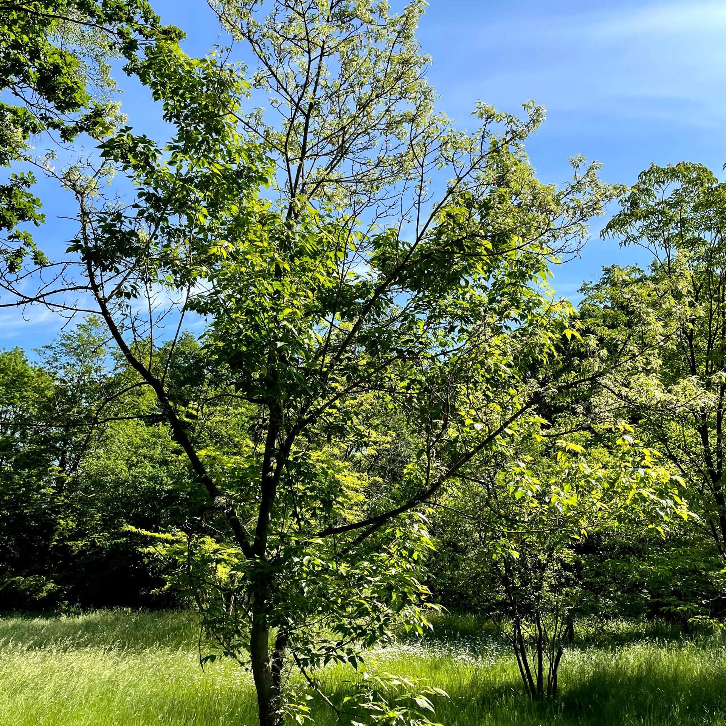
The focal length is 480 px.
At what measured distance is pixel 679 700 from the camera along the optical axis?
23.2ft

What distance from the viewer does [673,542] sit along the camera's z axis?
324 inches

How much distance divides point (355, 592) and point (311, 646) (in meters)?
2.10

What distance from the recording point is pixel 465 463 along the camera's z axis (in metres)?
3.92

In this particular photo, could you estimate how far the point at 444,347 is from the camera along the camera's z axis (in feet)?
12.9

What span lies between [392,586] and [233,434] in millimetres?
5453

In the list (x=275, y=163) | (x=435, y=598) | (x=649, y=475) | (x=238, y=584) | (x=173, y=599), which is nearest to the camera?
(x=649, y=475)

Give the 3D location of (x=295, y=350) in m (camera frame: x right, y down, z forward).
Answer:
(-0.45, -0.08, 3.19)

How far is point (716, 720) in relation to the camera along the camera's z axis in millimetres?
6020

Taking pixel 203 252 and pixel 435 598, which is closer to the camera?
pixel 203 252

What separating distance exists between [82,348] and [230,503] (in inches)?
895

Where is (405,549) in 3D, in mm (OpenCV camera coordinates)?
(313, 1366, 3477)

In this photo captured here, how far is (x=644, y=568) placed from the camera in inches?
274

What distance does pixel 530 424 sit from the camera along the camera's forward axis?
3967mm

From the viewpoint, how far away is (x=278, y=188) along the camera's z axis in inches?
163

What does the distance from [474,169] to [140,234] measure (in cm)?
229

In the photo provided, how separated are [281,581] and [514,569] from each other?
20.6 feet

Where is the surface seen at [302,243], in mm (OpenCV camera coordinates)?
(-450, -887, 3529)

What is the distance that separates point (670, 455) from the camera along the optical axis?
7680 millimetres

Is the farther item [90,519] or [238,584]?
[90,519]

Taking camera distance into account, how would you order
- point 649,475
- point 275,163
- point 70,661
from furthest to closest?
1. point 70,661
2. point 275,163
3. point 649,475

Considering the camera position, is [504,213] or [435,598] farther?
[435,598]

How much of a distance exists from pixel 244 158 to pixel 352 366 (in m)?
1.87
